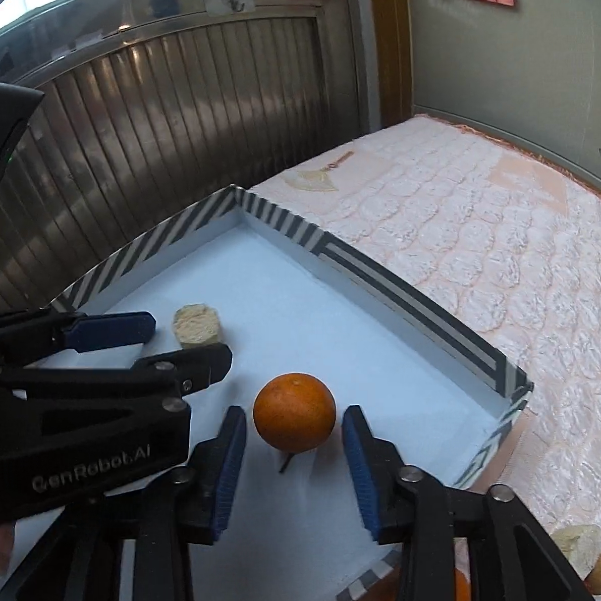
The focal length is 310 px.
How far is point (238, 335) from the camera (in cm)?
17.2
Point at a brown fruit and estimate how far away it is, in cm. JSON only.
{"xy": [293, 410], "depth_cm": 11.0}
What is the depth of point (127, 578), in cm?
10.1
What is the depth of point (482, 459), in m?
0.090
